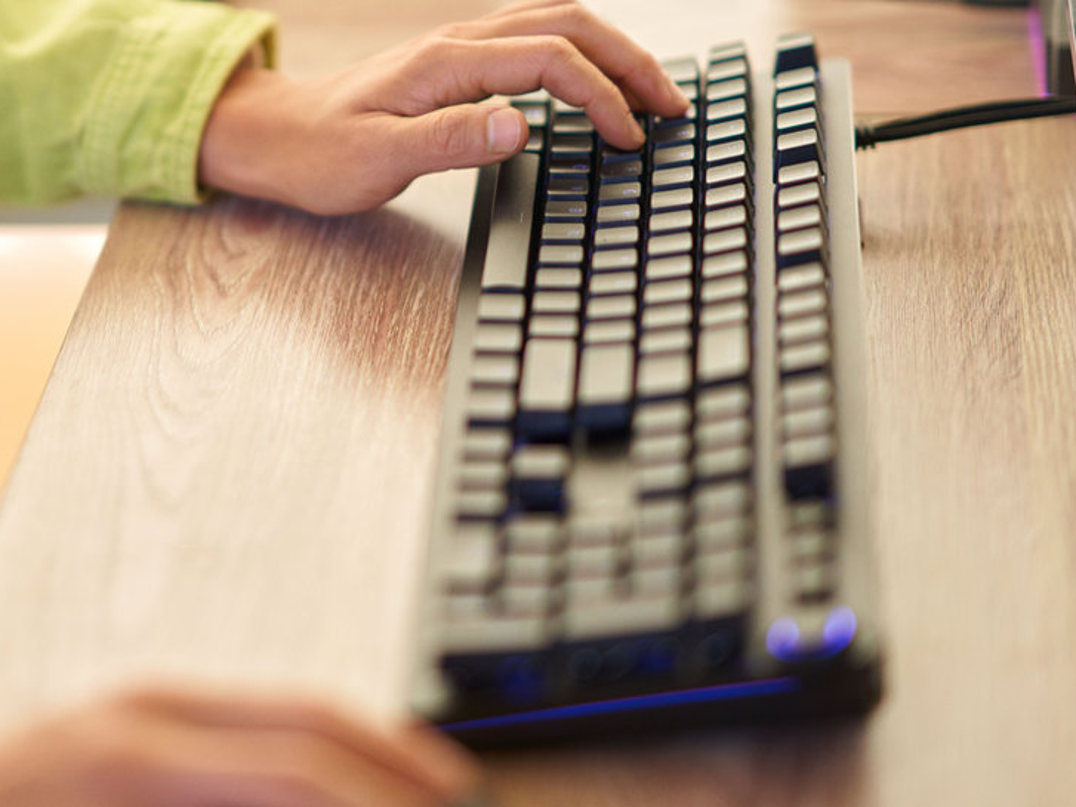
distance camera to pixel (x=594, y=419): 39 in
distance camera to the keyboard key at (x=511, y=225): 45 in
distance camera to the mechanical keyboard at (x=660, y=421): 38 in
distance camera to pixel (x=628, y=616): 35 in
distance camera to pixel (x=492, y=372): 40 in
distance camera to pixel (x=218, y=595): 38 in
